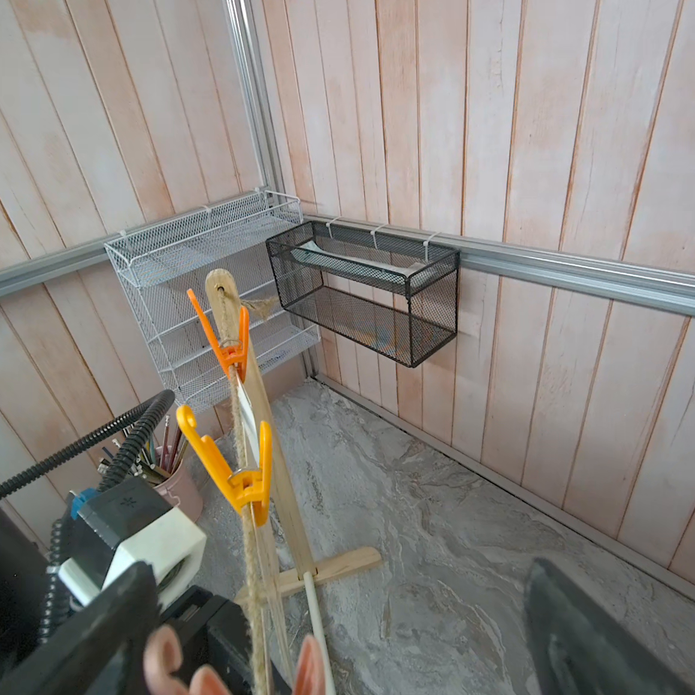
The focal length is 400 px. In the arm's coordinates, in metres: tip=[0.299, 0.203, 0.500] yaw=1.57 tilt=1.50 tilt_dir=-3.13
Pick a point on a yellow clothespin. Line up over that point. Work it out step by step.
Yellow clothespin: pixel (244, 485)
Spot straight below the gripper: below the image
Offset right in the image ≈ -0.056 m
Offset up in the image ≈ 0.079 m
Image right, in the arm's axes = (cos(yaw), sin(yaw)) = (cos(1.57), sin(1.57)) = (0.001, 1.000)
Image up, in the arm's axes = (-sin(yaw), cos(yaw)) = (-1.000, 0.001)
Move = offset right × image right + offset up × image up = -0.056 × (0.001, 1.000) + 0.079 × (-1.000, 0.001) = (-0.079, -0.056) m
New position = tip + move = (0.299, 0.203) + (-0.079, -0.056) = (0.220, 0.147) m
Length of the move = √((-0.079)² + (-0.056)²) = 0.097 m
Already lined up (within 0.02 m)? 0.097 ≥ 0.02, so no
